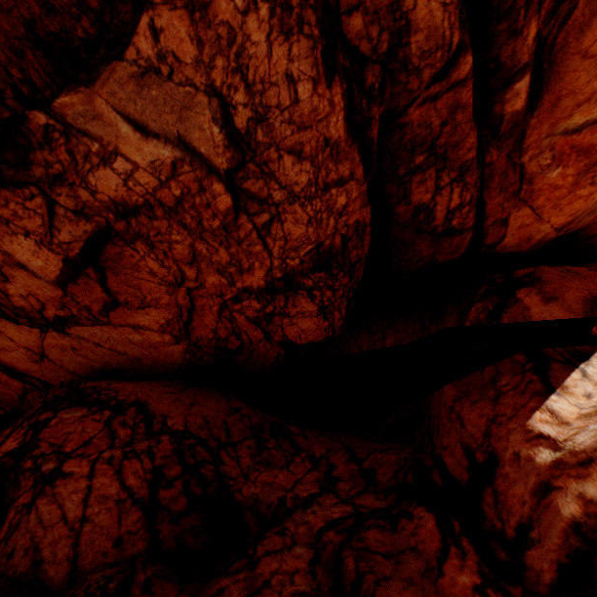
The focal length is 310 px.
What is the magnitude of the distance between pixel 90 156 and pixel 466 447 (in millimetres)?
7720

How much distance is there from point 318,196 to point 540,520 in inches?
212

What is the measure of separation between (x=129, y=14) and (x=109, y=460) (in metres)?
7.84

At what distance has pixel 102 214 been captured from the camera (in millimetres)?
6085

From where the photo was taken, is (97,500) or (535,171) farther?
(535,171)

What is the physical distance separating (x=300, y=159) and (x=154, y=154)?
2.64m

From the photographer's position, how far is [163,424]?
5.94m

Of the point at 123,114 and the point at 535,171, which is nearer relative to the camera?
the point at 123,114

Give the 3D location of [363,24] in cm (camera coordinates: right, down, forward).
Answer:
(100, -422, 487)

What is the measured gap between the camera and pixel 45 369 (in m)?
9.33

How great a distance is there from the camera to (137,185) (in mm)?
5755

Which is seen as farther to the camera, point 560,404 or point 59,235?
point 59,235

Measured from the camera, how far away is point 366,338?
9134 millimetres

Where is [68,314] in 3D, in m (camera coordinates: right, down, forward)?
(-5.62, 0.40, 7.67)

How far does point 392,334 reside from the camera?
28.1ft

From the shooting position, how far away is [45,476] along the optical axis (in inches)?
204

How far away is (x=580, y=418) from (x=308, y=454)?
411cm

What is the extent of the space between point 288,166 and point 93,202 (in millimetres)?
3747

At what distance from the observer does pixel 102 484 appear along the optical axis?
5007mm

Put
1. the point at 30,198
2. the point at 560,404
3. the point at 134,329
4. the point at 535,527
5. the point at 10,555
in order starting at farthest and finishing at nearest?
1. the point at 134,329
2. the point at 30,198
3. the point at 10,555
4. the point at 560,404
5. the point at 535,527

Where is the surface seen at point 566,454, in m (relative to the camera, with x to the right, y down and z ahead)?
(2.88, 1.68, 3.32)

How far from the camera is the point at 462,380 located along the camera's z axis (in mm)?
4963

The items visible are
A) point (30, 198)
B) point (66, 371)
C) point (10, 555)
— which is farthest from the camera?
point (66, 371)
